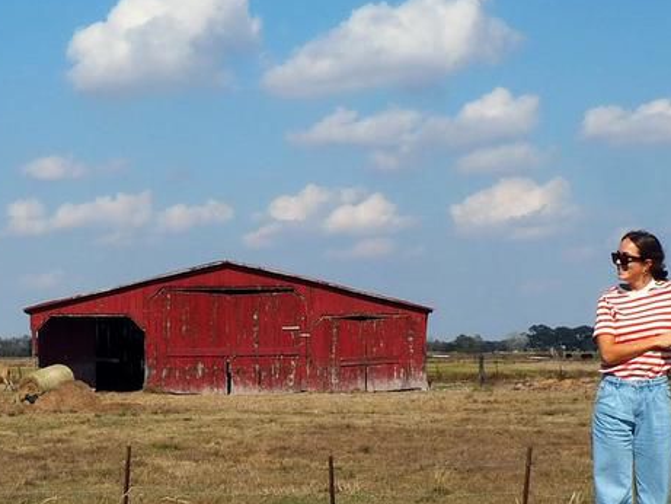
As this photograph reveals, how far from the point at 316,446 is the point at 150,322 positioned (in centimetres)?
1986

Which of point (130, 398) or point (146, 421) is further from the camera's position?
point (130, 398)

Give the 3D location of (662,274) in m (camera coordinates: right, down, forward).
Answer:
(1.72, 0.12, 8.85)

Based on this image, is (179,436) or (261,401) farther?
(261,401)

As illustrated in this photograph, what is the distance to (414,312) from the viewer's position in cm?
5102

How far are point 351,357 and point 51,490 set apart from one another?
28.7 m

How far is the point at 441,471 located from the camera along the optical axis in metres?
23.8

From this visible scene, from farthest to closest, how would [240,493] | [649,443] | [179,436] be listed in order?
1. [179,436]
2. [240,493]
3. [649,443]

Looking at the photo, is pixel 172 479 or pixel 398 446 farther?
pixel 398 446

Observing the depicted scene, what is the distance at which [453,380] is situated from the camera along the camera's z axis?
6297 cm

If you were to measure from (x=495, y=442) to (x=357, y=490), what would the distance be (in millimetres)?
8904

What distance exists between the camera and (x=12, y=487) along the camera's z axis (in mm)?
21352

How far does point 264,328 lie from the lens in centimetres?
4840

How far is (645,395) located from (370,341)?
4134 cm

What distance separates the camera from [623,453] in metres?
8.68

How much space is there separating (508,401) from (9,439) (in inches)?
646

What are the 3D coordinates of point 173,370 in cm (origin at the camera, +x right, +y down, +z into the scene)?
(-481, 355, 4780)

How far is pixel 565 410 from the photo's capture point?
130 feet

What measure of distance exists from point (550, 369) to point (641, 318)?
64987mm

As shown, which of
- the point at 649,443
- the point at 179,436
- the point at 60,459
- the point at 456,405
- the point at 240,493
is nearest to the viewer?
the point at 649,443

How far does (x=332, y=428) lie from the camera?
3328 centimetres

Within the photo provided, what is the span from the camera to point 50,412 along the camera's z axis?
1540 inches

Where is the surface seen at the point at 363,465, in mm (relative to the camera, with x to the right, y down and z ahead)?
(410, 3319, 25333)
